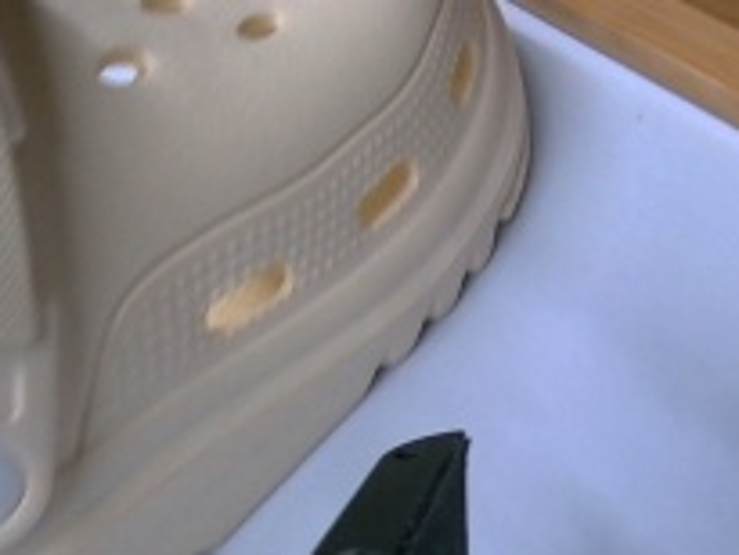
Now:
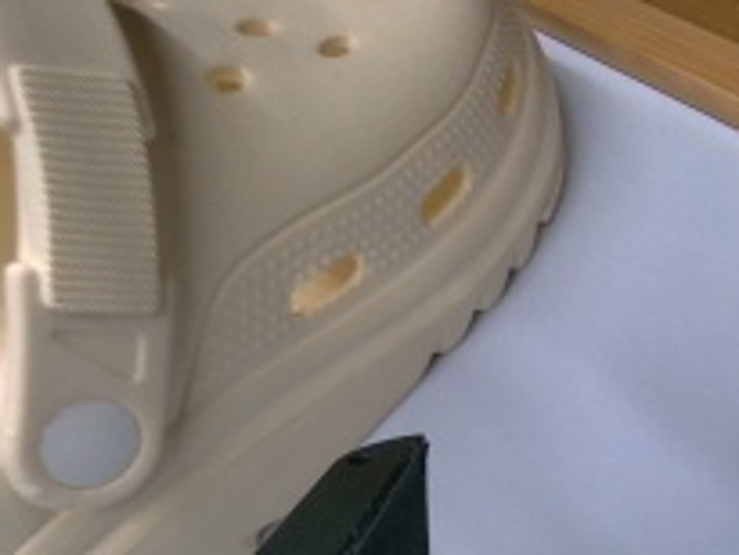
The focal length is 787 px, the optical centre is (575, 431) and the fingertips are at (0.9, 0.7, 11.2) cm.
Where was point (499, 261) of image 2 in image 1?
[453, 264]
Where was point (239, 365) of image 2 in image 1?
[146, 393]
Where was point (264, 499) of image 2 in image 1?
[186, 532]
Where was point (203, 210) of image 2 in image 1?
[93, 220]
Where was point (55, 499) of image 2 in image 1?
out of view
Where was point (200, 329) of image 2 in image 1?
[95, 356]
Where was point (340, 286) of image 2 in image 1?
[266, 300]
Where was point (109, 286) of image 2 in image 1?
out of view
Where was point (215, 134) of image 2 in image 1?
[107, 131]
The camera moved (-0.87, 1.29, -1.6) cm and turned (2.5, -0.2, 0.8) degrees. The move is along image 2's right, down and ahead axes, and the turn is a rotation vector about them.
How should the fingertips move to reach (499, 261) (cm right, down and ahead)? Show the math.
In image 1: (453, 264)
Lens distortion: small
Without the rotation = (453, 264) rotated by (-2.5, 0.2, -0.8) degrees = (455, 301)
Disparity in x = 455 - 499 = -44 px
Pixels from centre = 455 - 575 = -120 px
Depth = (focal length × move right - pixels from centre × move ahead) / disparity = (787 × (-0.87) - (-120) × (-1.6)) / (-44) = (-684.69 - 192) / (-44) = -876.69 / (-44) = 19.9 cm
Right of the camera = (x - centre x) × depth / focal length = (499 - 575) × 19.9 / 787 = -1.9 cm
Down from the camera = (y - centre y) × depth / focal length = (261 - 431) × 19.9 / 787 = -4.3 cm
Offset = (right, down, depth) - fingertips = (-1.9, -4.3, 19.9) - (0.9, 0.7, 11.2) = (-2.8, -5.0, 8.7) cm
Between the fingers? no
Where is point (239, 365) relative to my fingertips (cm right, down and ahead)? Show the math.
In image 1: (146, 393)
Lens distortion: small
Without the rotation = (146, 393) rotated by (-2.5, 0.2, -0.8) degrees = (150, 433)
Disparity in x = 150 - 239 = -89 px
Pixels from centre = 150 - 575 = -425 px
Depth = (focal length × move right - pixels from centre × move ahead) / disparity = (787 × (-0.87) - (-425) × (-1.6)) / (-89) = (-684.69 - 680) / (-89) = -1364.69 / (-89) = 15.3 cm
Right of the camera = (x - centre x) × depth / focal length = (239 - 575) × 15.3 / 787 = -6.5 cm
Down from the camera = (y - centre y) × depth / focal length = (365 - 431) × 15.3 / 787 = -1.3 cm
Offset = (right, down, depth) - fingertips = (-6.5, -1.3, 15.3) - (0.9, 0.7, 11.2) = (-7.4, -2.0, 4.1) cm
Between the fingers? no
